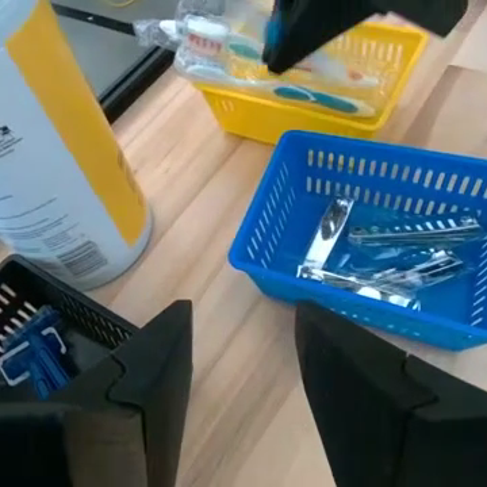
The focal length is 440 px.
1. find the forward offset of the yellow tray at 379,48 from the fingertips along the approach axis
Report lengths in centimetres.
29.1 centimetres.
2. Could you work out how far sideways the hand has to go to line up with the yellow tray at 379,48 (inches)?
Right 5.1 inches.
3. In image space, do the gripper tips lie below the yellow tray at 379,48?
Yes.
